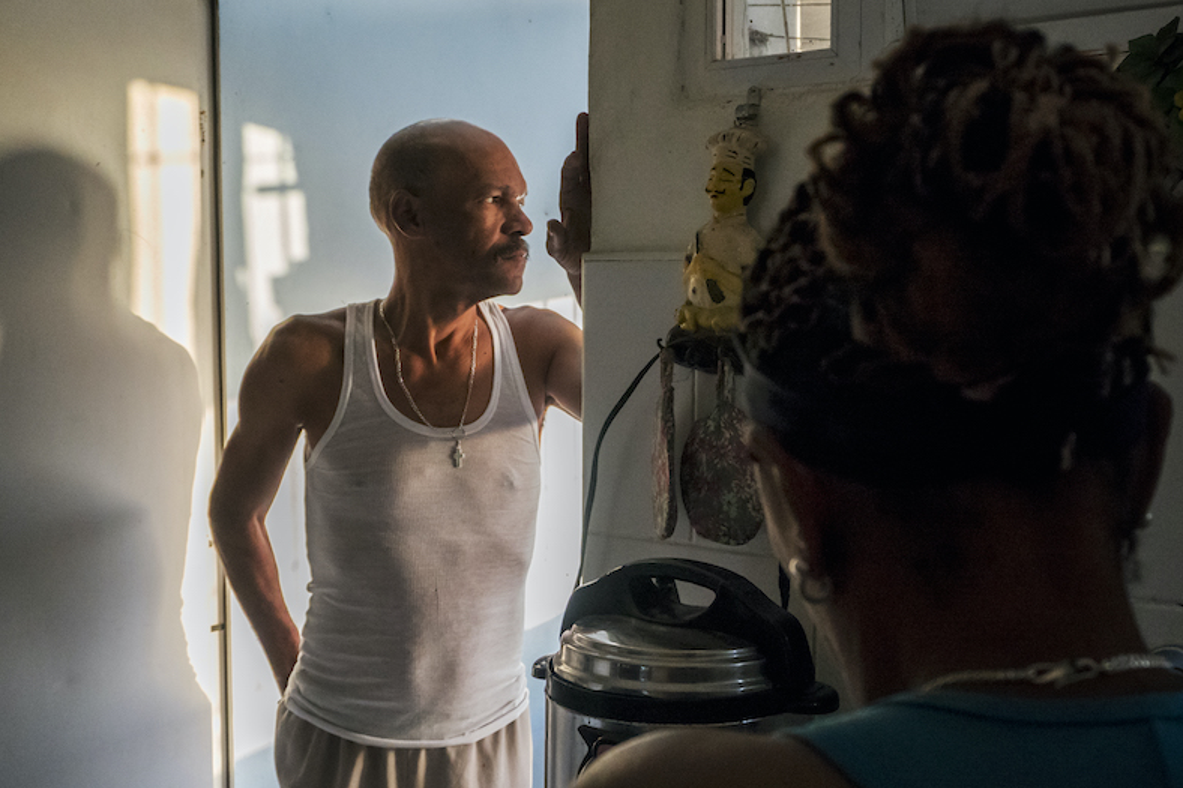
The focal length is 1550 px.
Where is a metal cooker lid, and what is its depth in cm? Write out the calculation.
Position in the image: (658, 659)
Endpoints: (560, 649), (763, 671)
Span in pixels = √((763 - 560)² + (671 - 649)²) = 204 px
Actual span ≈ 21.3 cm
Depth = focal length × actual span / span in pixels = 1550 × 21.3 / 204 = 161.8 cm
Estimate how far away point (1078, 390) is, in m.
1.067
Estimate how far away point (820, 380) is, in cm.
110.9
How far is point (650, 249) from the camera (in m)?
2.205
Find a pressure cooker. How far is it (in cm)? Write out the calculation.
Position in the image: (668, 664)
Endpoints: (545, 691), (803, 634)
Span in pixels = √((803 - 545)² + (691 - 634)²) = 264 px
Actual span ≈ 28.1 cm
Depth = focal length × actual span / span in pixels = 1550 × 28.1 / 264 = 165.0 cm
